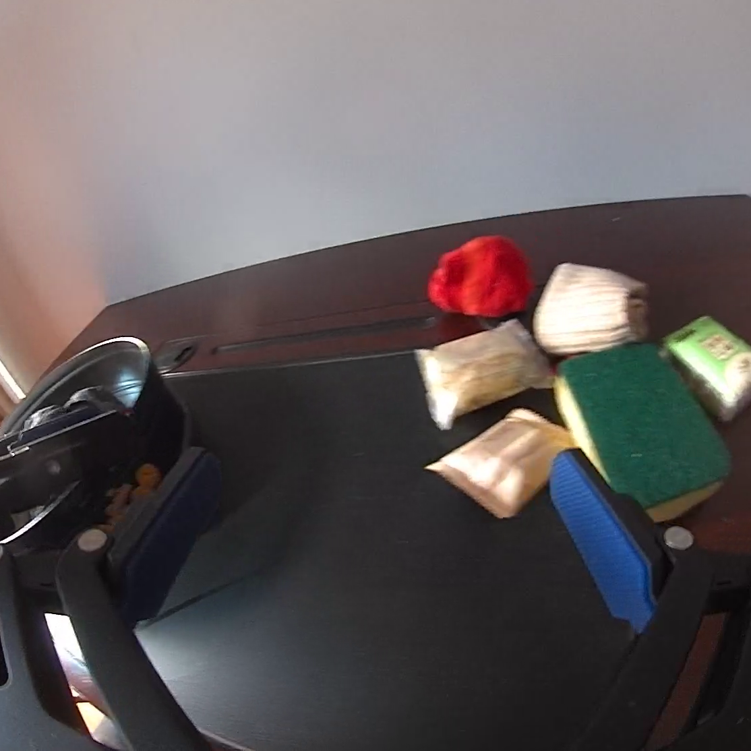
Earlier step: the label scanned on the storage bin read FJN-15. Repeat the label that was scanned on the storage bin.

FJN-15

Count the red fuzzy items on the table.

Just one

How far away from the viewer does the black mat at [362, 549] sit?

187 millimetres.

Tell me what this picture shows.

A gripper with blue pads reaches over a dark table holding a pot, a sponge, small packets, a green pack and red and beige bundles.

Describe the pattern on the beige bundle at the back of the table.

It has fine ribbed lines running across it.

Grasp planning: width of the red cloth at [478, 275]?

77 millimetres.

how far away is the tan sachet at [502, 461] from the camera in this shot

187 millimetres.

